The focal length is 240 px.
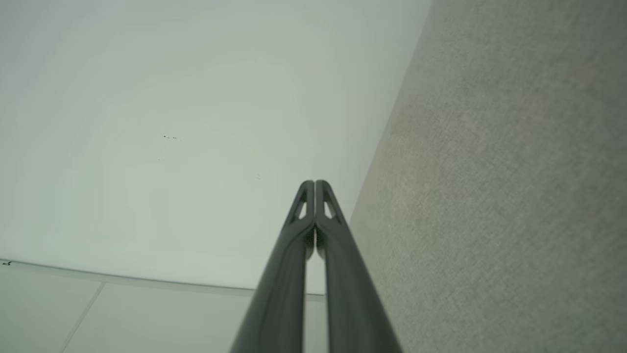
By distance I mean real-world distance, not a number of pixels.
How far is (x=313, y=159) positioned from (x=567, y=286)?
598 mm

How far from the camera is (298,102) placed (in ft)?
1.977

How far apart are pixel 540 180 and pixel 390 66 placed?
496mm

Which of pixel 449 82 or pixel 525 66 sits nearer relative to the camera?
pixel 525 66

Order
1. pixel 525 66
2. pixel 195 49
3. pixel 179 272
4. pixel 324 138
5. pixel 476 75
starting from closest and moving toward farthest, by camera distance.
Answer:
pixel 525 66, pixel 476 75, pixel 195 49, pixel 324 138, pixel 179 272

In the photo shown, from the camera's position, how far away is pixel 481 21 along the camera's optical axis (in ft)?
0.646

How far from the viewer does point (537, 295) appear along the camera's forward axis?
0.421ft

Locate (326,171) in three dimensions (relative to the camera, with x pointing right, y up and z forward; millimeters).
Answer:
(44, 5, 715)

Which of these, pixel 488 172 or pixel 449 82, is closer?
pixel 488 172

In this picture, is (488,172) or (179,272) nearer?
(488,172)

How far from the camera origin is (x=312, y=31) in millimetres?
518

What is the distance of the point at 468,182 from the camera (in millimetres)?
186

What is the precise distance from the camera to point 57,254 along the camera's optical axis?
847 millimetres

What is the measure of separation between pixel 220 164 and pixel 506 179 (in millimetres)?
673

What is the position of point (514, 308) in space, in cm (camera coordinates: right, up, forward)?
(12.3, -8.3, 14.0)

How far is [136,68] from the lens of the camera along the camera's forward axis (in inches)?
21.73

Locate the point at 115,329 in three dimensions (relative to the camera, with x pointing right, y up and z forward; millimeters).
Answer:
(-586, -470, 683)

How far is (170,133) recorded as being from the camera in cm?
64.2

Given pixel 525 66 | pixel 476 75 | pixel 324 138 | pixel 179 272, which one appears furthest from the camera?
pixel 179 272

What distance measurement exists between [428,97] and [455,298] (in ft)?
0.649

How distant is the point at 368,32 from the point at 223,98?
0.371 m

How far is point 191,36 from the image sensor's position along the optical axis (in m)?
0.521

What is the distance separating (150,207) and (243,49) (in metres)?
0.590
